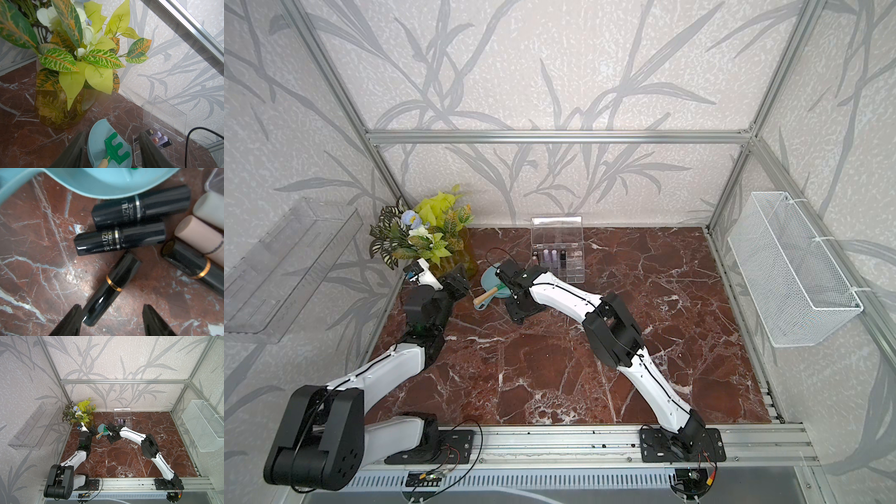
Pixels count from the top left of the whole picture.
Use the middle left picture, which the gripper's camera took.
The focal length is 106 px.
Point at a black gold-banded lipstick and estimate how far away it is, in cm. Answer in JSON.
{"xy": [111, 287], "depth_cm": 9.5}
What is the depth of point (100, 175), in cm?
9.4
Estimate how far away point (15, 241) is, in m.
0.119
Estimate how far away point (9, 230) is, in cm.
11.7
